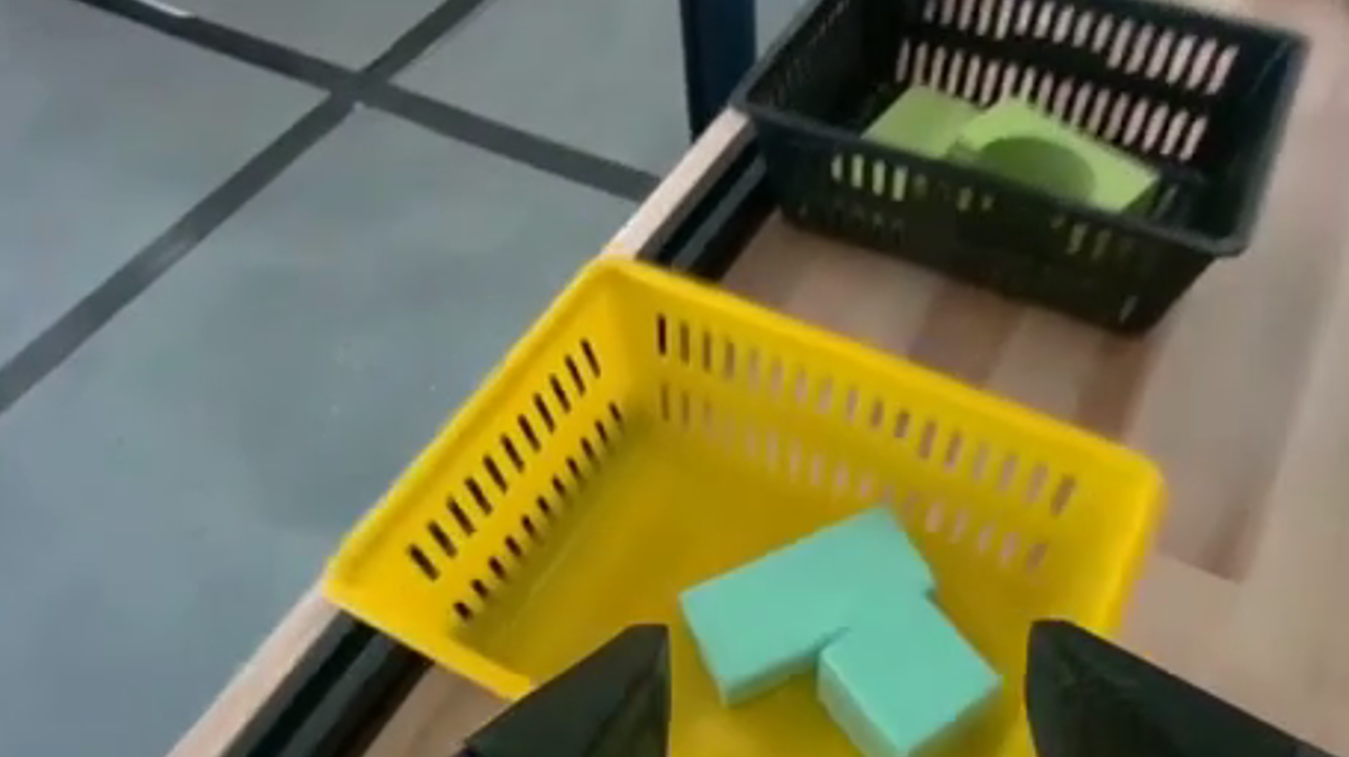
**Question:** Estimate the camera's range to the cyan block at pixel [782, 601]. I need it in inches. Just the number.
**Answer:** 9.4

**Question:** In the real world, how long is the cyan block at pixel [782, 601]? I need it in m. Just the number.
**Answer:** 0.061

